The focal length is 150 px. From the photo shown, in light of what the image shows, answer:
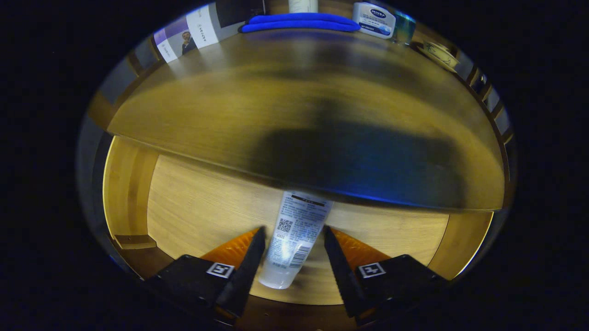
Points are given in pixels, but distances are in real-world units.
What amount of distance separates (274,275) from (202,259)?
99 mm

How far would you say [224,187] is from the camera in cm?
16.4

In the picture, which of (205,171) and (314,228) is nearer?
(314,228)

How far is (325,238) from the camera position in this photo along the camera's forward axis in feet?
0.473

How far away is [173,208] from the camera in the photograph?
6.25 inches

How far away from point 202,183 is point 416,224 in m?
0.292

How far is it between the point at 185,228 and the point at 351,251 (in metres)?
0.210

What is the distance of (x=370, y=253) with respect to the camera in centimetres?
9.3

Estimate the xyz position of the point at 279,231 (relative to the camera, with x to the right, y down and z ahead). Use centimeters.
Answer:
(-1.8, 6.9, 13.9)

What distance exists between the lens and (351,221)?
5.95 inches

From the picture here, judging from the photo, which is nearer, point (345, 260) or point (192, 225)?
point (345, 260)

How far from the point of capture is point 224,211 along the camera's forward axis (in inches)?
6.22

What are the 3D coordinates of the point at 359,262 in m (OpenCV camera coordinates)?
(0.044, 0.074, 0.082)

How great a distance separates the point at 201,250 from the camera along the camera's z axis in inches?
5.80

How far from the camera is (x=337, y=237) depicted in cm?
12.7

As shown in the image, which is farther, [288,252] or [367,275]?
[288,252]

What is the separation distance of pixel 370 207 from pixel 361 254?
0.241ft
